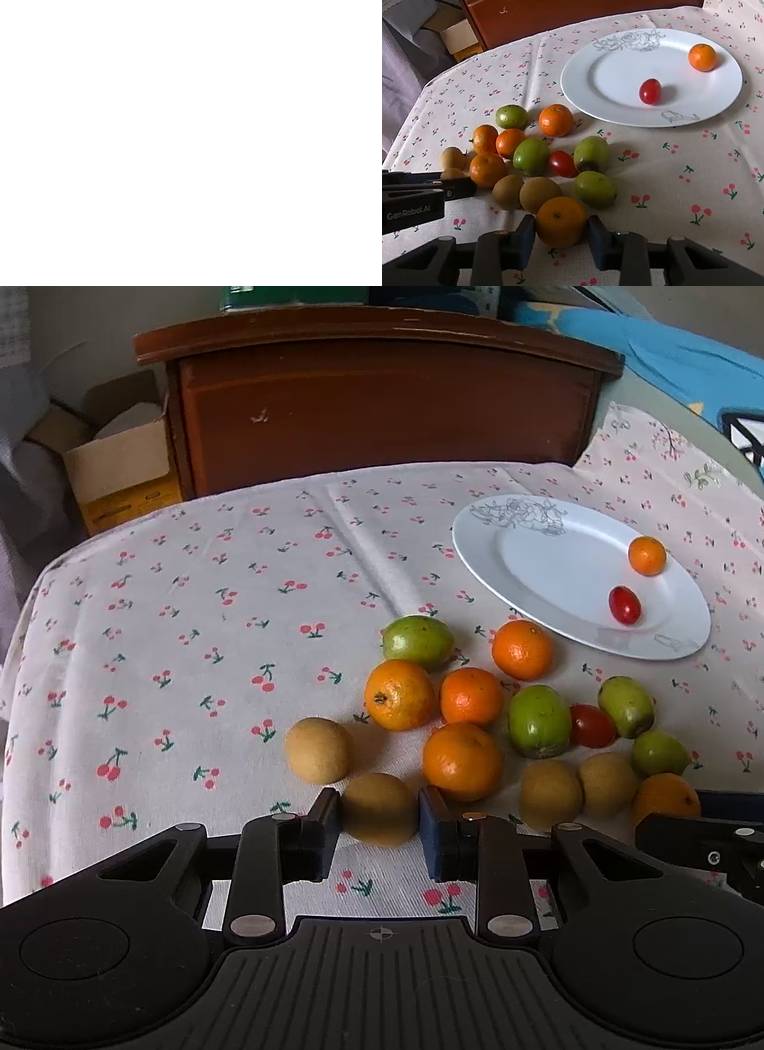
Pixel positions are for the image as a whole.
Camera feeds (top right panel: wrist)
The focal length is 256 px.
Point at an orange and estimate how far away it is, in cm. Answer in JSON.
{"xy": [561, 221], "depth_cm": 13.6}
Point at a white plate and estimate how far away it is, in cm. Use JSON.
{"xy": [612, 82], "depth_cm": 26.7}
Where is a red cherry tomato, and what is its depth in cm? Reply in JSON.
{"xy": [650, 91], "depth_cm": 21.6}
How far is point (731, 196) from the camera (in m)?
0.149
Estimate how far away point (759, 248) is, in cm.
11.8
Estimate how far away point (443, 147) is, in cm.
29.1
